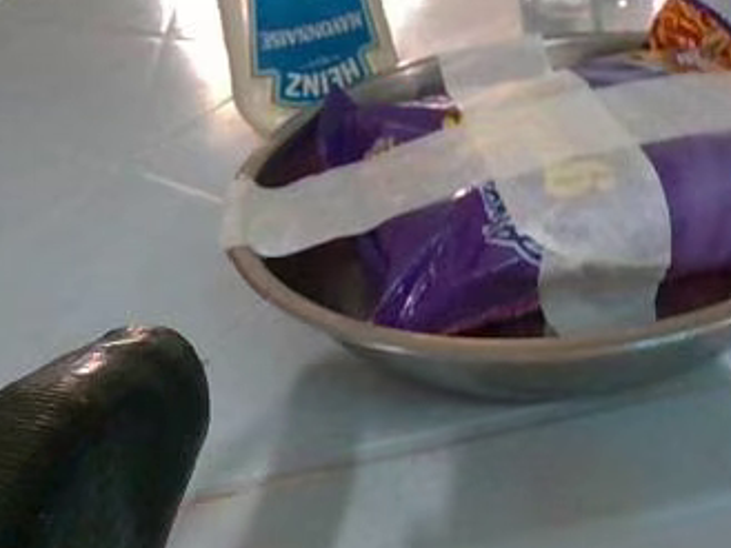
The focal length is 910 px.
Compare the depth of the spot at pixel column 374, row 262 and the spot at pixel column 694, row 486. Which is farther?
A: the spot at pixel column 694, row 486
B: the spot at pixel column 374, row 262
Answer:
B: the spot at pixel column 374, row 262
0.1 m — is the spot at pixel column 505, row 282 closer than that to the camera?
A: No
B: Yes
Answer:
A: No
Compare the spot at pixel column 598, row 462 with the spot at pixel column 74, row 185: which one is closer to the camera?
A: the spot at pixel column 74, row 185
B: the spot at pixel column 598, row 462
Answer:
B: the spot at pixel column 598, row 462
Determine whether the spot at pixel column 549, row 467 is located at a distance greater than 0.41 m from the camera.
A: No
B: Yes
Answer:
A: No
how far is it the spot at pixel column 598, row 462 to the spot at pixel column 374, row 262
A: 0.132 m
B: 0.065 m
Answer:
B: 0.065 m
